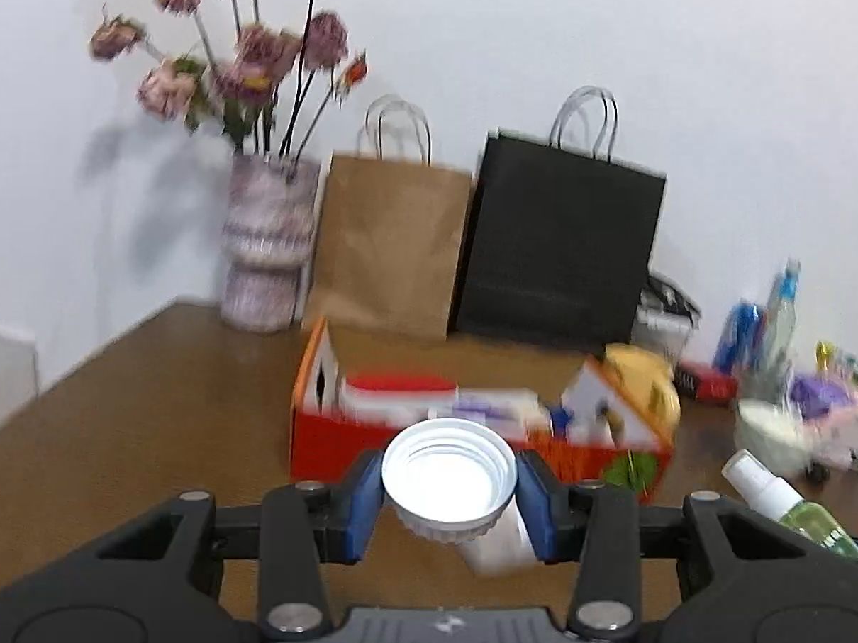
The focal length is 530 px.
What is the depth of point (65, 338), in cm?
80.1
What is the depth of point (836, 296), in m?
0.865
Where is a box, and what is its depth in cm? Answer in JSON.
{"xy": [326, 440], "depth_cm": 38.2}
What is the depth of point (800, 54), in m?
0.721
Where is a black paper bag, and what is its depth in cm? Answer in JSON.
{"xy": [559, 225], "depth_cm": 69.6}
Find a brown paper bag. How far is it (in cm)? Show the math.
Pixel: (393, 219)
Edge pixels: (323, 209), (463, 233)
Apparent span = √((463 − 323)² + (233 − 209)²) = 142 px
Physical span ≈ 20.6 cm
Distance = focal length × physical span / apparent span = 530 × 20.6 / 142 = 76.9 cm
